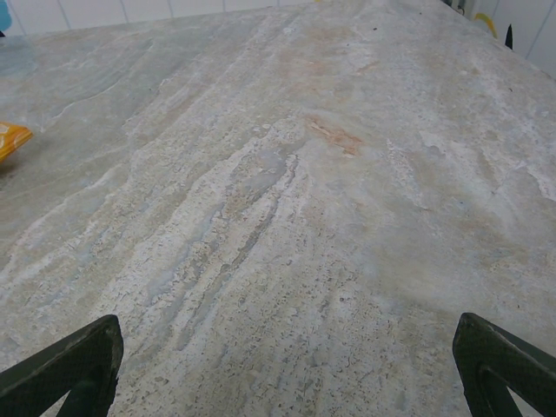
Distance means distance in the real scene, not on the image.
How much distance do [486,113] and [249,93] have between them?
17.7 centimetres

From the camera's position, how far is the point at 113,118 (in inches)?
10.49

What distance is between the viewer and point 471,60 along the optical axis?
0.957 feet

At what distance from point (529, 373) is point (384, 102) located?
0.22m

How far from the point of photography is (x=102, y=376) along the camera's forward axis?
85 millimetres

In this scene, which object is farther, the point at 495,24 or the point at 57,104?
the point at 495,24

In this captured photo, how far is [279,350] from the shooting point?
133mm

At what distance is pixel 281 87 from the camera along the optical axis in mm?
282

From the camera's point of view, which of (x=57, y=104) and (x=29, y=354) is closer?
(x=29, y=354)

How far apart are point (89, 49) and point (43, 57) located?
0.156ft

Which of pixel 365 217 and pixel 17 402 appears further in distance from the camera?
pixel 365 217

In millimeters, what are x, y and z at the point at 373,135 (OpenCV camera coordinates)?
(62, -49, 226)

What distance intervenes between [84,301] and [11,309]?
0.111 ft

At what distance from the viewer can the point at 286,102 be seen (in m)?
0.26

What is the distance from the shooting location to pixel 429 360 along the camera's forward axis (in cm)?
12.7

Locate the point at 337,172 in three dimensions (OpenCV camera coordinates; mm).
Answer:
(33, -22, 203)

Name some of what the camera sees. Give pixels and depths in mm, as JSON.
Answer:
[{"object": "orange packet", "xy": [9, 139], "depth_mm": 216}]

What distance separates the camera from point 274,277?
0.16 metres
